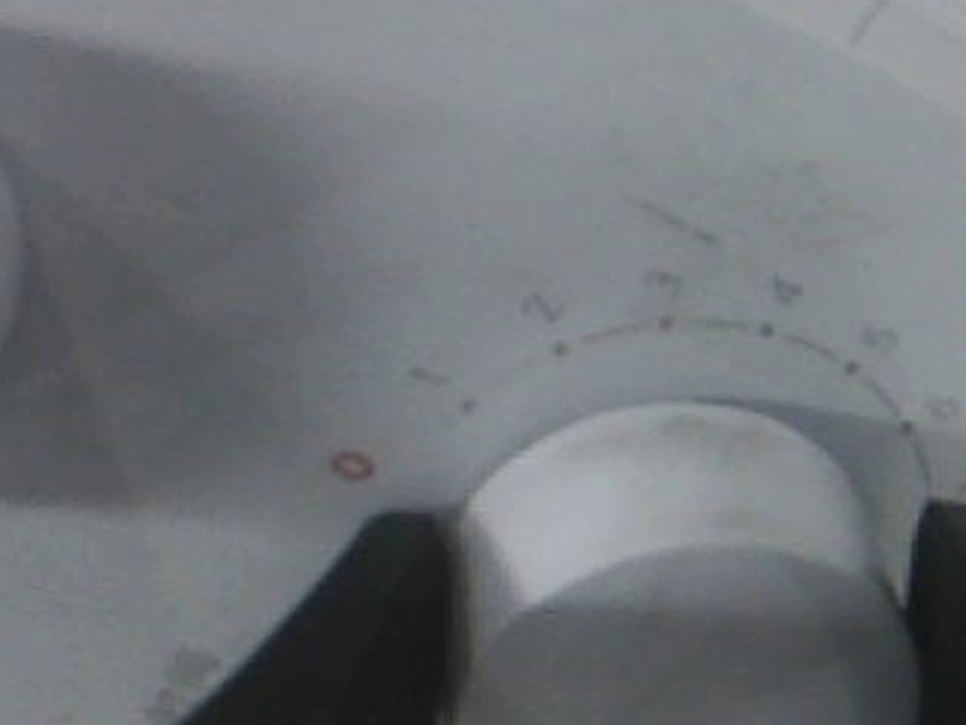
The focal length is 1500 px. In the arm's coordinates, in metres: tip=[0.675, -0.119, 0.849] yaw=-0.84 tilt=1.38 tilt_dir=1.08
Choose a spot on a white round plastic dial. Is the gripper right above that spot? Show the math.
White round plastic dial: at (686, 675)
Where the gripper would land: (661, 631)
Gap right in the picture ~ 0.009 m
Gap up in the picture ~ -0.009 m
Picture right, in the arm's axes = (cos(yaw), sin(yaw)) = (cos(-0.84), sin(-0.84)) = (0.667, -0.745)
Picture up, in the arm's axes = (-sin(yaw), cos(yaw)) = (0.745, 0.667)
Move = gap right * picture right + gap up * picture up = 0.009 * (0.667, -0.745) + (-0.009) * (0.745, 0.667) = (-0.001, -0.013) m
Target = tip + move = (0.675, -0.119) + (-0.001, -0.013) = (0.674, -0.132) m
Length of the move = sqrt((-0.001)**2 + (-0.013)**2) = 0.013 m
Lined up (within 0.02 m)? 0.013 < 0.02, so yes
